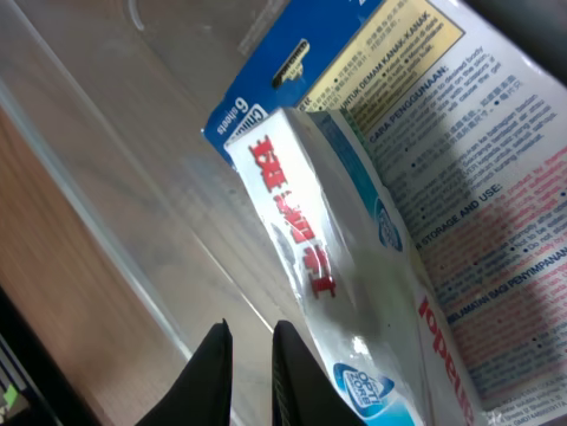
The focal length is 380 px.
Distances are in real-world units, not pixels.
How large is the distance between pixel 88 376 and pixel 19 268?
4.37 inches

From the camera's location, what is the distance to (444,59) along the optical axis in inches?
4.90

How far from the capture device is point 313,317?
0.100m

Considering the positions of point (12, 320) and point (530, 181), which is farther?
point (12, 320)

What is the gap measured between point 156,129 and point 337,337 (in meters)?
0.172

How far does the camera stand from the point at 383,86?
133 millimetres

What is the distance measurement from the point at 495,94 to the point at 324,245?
0.074 metres

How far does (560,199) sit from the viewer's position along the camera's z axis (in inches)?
4.65

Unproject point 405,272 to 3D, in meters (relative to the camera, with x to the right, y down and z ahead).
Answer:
(0.035, 0.017, 0.114)

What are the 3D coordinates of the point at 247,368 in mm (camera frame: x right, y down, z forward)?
(-22, 93, 228)

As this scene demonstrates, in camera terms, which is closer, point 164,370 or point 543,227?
point 543,227

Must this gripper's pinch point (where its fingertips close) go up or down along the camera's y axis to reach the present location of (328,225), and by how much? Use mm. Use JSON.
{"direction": "up", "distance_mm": 31}

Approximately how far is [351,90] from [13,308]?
357 mm

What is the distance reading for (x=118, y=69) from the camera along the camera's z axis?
0.224m

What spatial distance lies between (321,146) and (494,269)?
0.235 feet

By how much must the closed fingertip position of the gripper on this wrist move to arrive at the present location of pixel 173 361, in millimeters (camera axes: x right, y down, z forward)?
(-67, 66, 159)

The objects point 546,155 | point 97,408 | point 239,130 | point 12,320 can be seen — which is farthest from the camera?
point 12,320

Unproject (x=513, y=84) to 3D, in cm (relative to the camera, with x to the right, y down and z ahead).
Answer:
(6.8, -3.8, 11.9)

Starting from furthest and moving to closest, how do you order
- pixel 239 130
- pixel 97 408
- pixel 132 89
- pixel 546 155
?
1. pixel 97 408
2. pixel 132 89
3. pixel 239 130
4. pixel 546 155

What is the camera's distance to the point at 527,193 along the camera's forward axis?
12.1 cm

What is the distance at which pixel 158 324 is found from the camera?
0.253 m

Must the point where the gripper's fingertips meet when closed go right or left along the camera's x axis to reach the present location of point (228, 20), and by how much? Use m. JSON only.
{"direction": "left", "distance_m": 0.019}

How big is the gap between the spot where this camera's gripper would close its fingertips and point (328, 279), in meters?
0.026

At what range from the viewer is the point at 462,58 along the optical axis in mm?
122

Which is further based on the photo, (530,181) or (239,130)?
(239,130)

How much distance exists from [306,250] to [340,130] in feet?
0.142

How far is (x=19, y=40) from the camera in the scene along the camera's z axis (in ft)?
0.847
